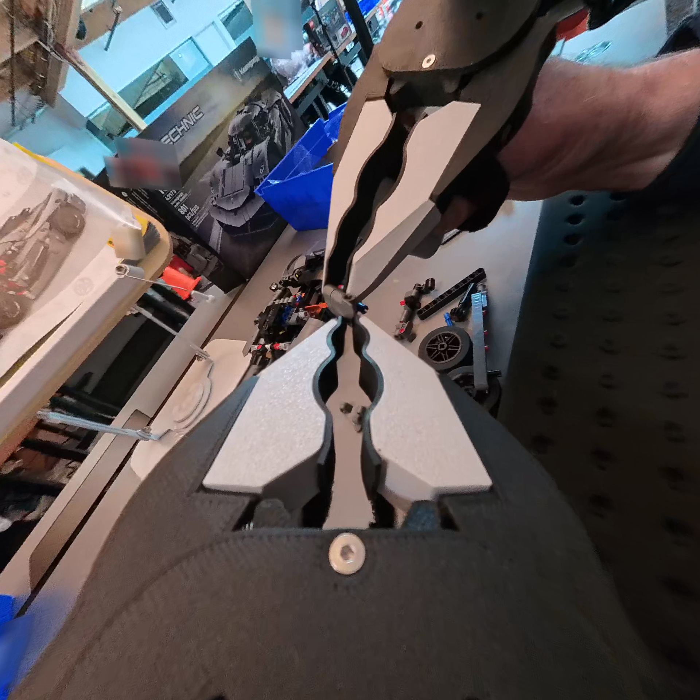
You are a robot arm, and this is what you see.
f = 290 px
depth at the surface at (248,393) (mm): 88
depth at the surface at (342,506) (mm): 224
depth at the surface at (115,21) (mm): 4708
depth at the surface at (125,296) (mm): 321
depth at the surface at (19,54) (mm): 4548
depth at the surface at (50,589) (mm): 377
